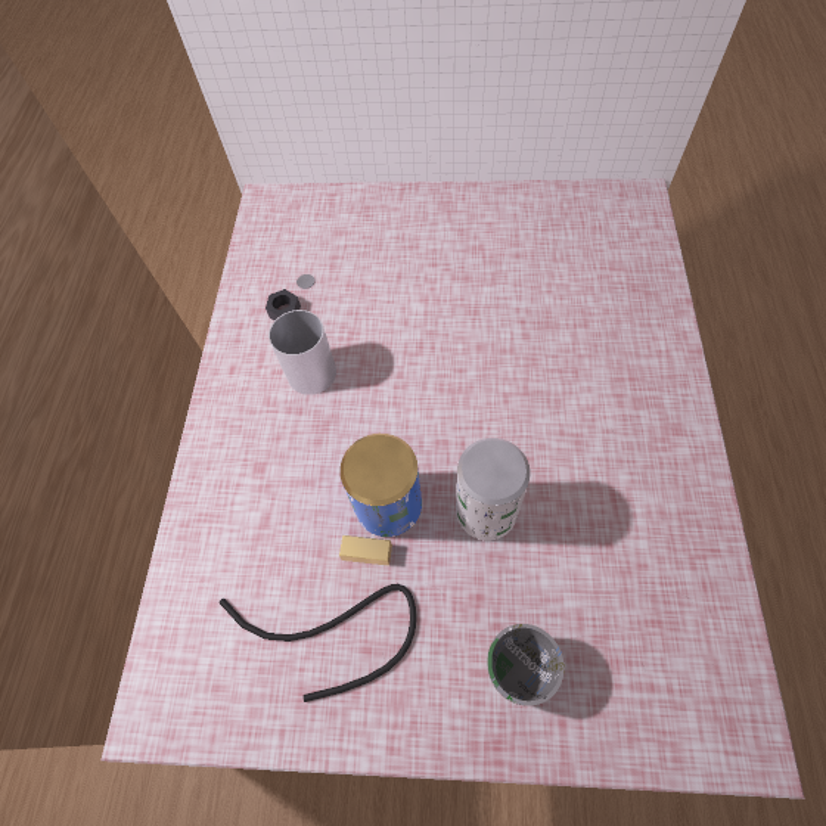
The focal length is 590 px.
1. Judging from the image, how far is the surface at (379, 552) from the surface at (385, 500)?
3.6 inches
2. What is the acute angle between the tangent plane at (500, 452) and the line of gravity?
90 deg
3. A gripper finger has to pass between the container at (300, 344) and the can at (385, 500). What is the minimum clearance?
5.2 inches
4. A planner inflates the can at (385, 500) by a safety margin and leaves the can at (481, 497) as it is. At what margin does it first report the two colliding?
1.5 inches
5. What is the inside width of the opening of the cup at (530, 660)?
2.4 inches
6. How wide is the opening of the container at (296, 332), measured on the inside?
2.3 inches
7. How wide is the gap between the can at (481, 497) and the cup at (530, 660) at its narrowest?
3.6 inches
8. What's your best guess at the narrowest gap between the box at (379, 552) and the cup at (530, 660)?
5.1 inches
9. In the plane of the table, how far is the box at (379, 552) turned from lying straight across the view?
7 deg
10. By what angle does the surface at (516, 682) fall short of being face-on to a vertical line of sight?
1 deg
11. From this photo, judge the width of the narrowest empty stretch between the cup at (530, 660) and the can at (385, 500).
5.5 inches
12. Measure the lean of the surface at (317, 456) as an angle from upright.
90 deg
